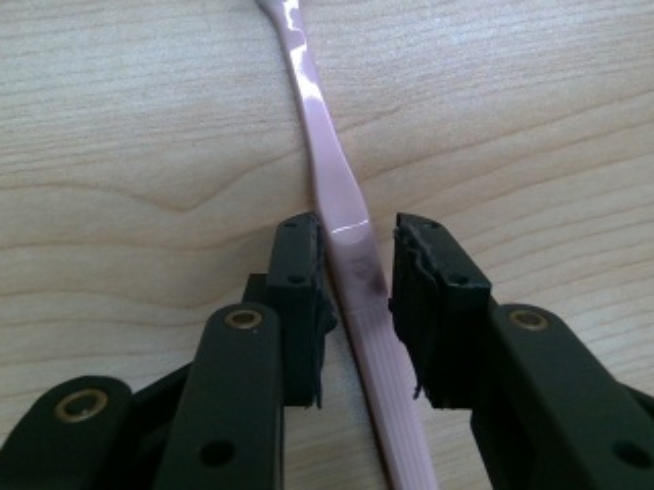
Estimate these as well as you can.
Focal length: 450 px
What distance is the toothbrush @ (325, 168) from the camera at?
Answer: 10.9 centimetres
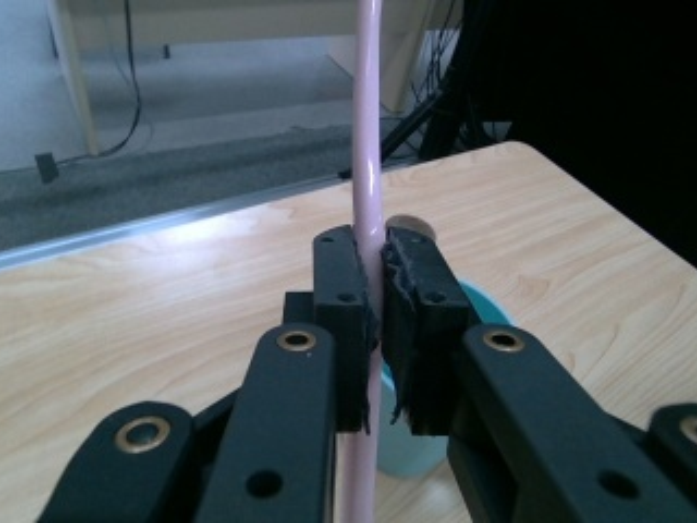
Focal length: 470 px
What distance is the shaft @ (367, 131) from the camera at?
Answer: 10.7 centimetres
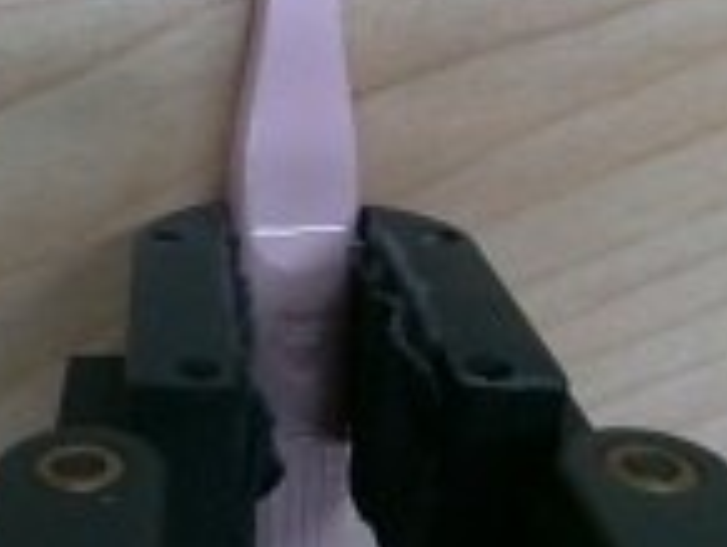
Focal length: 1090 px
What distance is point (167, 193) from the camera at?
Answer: 10.3 centimetres
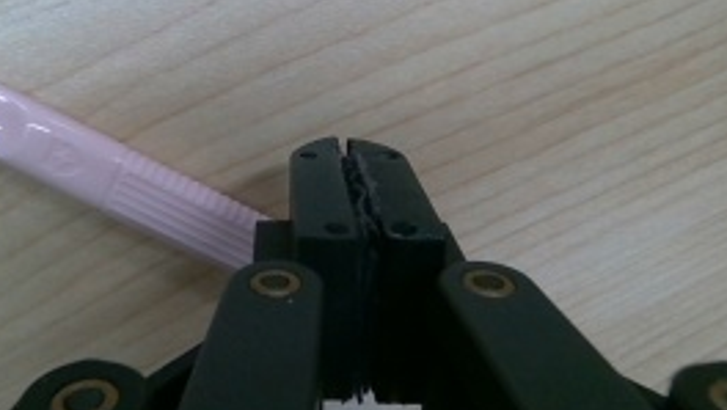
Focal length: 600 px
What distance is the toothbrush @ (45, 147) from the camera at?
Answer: 10.1 centimetres
